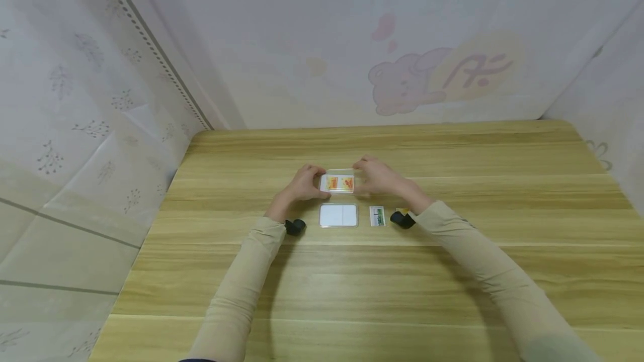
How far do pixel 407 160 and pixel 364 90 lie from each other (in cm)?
20.7

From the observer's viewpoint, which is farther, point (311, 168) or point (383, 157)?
point (383, 157)

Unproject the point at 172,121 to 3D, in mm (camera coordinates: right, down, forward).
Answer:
(-365, -154, 548)

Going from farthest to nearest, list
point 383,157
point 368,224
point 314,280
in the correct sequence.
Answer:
point 383,157 > point 368,224 > point 314,280

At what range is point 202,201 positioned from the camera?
1.769 feet

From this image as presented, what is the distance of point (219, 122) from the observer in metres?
0.632

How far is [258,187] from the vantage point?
1.819 feet

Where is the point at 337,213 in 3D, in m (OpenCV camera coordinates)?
(0.018, 0.078, 0.499)

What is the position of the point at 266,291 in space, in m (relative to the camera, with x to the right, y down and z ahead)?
(-0.114, 0.226, 0.432)

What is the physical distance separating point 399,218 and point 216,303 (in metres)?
0.331

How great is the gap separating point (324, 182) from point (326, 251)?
170 millimetres

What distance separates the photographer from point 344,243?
46.7 centimetres

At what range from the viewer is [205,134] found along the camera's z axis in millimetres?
651

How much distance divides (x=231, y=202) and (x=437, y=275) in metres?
0.453

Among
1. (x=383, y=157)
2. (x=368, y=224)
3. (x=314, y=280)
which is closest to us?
(x=314, y=280)

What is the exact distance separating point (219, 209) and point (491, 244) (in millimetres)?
514

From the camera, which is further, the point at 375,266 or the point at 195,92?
the point at 195,92

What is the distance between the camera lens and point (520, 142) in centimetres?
56.0

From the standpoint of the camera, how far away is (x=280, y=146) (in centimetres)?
61.0

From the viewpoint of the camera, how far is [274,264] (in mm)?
457

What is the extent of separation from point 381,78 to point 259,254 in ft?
1.442

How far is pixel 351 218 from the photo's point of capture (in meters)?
0.493

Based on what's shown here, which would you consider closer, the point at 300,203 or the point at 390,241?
the point at 390,241
